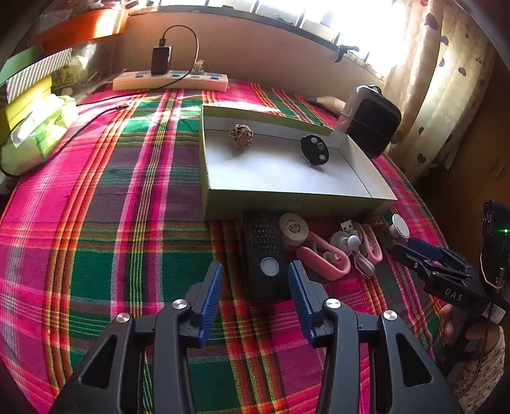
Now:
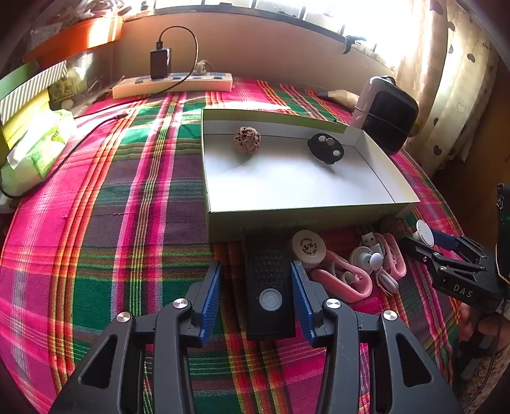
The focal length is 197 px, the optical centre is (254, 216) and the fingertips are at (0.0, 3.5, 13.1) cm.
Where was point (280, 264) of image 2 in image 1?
[275, 237]
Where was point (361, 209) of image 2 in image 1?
[341, 199]
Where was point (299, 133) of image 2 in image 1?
[287, 133]
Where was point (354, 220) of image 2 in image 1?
[335, 211]
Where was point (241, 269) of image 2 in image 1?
[235, 244]
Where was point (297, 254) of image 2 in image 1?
[284, 232]
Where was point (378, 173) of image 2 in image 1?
[358, 173]
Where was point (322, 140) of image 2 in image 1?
[314, 142]
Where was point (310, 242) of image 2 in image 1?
[295, 223]
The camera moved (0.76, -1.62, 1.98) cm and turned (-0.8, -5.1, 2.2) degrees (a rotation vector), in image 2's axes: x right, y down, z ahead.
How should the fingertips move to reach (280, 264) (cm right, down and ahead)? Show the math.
Same point in image 1: (275, 237)
Lens distortion: small
Corrected for the turn = (275, 237) rotated by (0.8, 5.1, -2.2) degrees = (294, 233)
Disparity in y = 233 - 264 = -31 px
Pixels from centre = 233 - 216 = 17 px
Depth = (focal length × move down - pixels from centre × move ahead) / disparity = (197 × (-1.62) - 17 × 1.98) / (-31) = (-319.14 - 33.66) / (-31) = -352.8 / (-31) = 11.4 cm
Right of the camera = (x - centre x) × depth / focal length = (280 - 254) × 11.4 / 197 = 1.5 cm
Down from the camera = (y - centre y) × depth / focal length = (264 - 216) × 11.4 / 197 = 2.8 cm
From the fingertips = (right, down, depth) - fingertips = (1.5, 2.8, 11.4) - (0.0, 3.5, 13.1) = (1.5, -0.7, -1.7) cm
If I closed now, would that point be between the fingertips? maybe
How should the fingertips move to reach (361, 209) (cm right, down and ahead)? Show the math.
Same point in image 1: (341, 199)
Lens distortion: too large to triangulate
Estimated depth ≈ 14.7 cm
Right of the camera ≈ 8.9 cm
Down from the camera ≈ -0.6 cm
From the fingertips = (right, down, depth) - fingertips = (8.9, -0.6, 14.7) - (0.0, 3.5, 13.1) = (8.9, -4.1, 1.6) cm
If I closed now, would that point be between the fingertips? no
